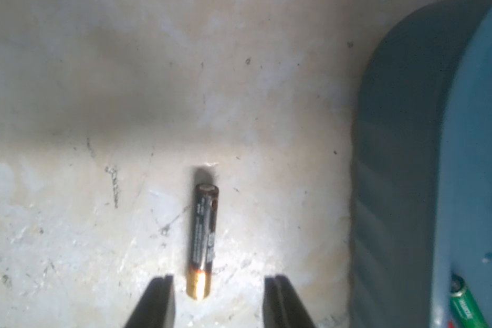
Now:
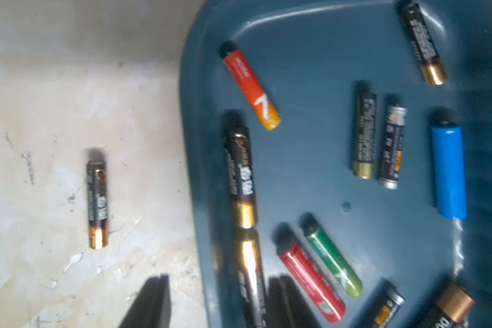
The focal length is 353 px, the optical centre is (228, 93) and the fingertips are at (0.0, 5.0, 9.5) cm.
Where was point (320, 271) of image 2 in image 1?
out of view
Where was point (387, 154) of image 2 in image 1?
out of view
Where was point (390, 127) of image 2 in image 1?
out of view
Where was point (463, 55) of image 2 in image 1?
out of view
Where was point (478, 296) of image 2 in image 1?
out of view
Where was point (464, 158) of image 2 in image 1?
out of view
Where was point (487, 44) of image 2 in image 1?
out of view
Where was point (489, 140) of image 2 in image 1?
out of view
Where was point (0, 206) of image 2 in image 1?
[69, 234]
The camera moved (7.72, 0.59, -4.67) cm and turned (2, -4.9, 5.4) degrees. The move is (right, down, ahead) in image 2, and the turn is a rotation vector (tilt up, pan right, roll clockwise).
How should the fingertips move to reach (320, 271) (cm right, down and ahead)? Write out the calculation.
In image 1: out of view, so can't triangulate
Depth by eye ≈ 19.5 cm
Right of the camera ≈ 5.1 cm
Down from the camera ≈ 9.2 cm
From the fingertips = (right, down, depth) - fingertips = (5.1, 9.2, 19.5) - (0.0, 5.0, 9.5) = (5.1, 4.2, 10.0) cm
If I closed now, would that point be between the fingertips? no
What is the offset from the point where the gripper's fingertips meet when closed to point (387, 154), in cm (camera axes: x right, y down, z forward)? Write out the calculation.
In image 1: out of view, so can't triangulate
Depth by eye ≈ 19.3 cm
Right of the camera ≈ 8.7 cm
Down from the camera ≈ 3.1 cm
From the fingertips = (right, down, depth) - fingertips = (8.7, 3.1, 19.3) - (0.0, 5.0, 9.5) = (8.7, -1.9, 9.8) cm
If I closed now, would that point be between the fingertips? no
